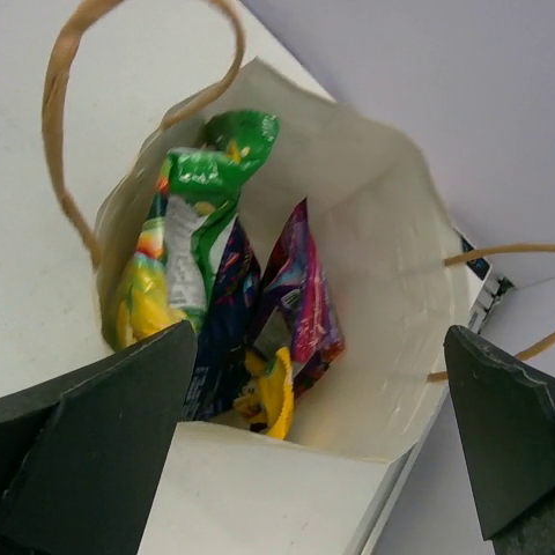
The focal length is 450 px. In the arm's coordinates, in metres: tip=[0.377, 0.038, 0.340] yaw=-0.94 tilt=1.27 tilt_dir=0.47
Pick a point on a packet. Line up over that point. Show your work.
Packet: pixel (295, 317)
Spot straight below the gripper: (167, 403)
Error right in the picture ≈ 0.064 m
Error up in the picture ≈ 0.057 m
Picture right, in the arm's axes = (cos(yaw), sin(yaw)) = (cos(-0.94), sin(-0.94)) = (0.590, -0.808)
Picture up, in the arm's axes = (-sin(yaw), cos(yaw)) = (0.808, 0.590)
Move = error right × picture right + error up × picture up = 0.064 × (0.590, -0.808) + 0.057 × (0.808, 0.590) = (0.084, -0.018) m
New position = tip + move = (0.377, 0.038) + (0.084, -0.018) = (0.461, 0.020) m
Length of the move = √(0.084² + (-0.018)²) = 0.086 m
Lined up to begin with (within 0.02 m)? 0.086 ≥ 0.02, so no
